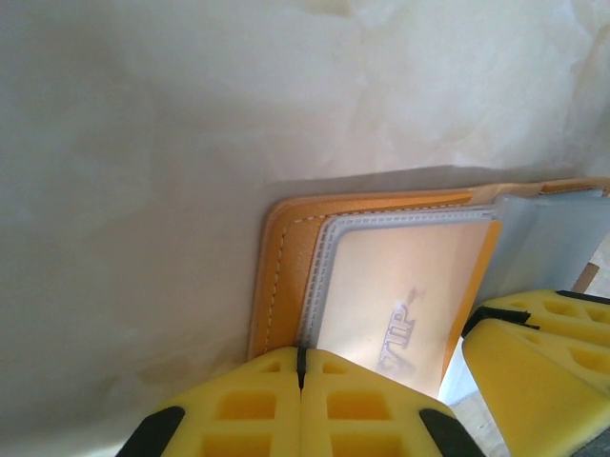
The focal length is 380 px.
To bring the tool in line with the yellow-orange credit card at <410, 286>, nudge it right.
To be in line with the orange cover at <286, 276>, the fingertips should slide 0.3 cm left.
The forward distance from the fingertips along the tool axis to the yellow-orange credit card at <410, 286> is 1.4 cm.
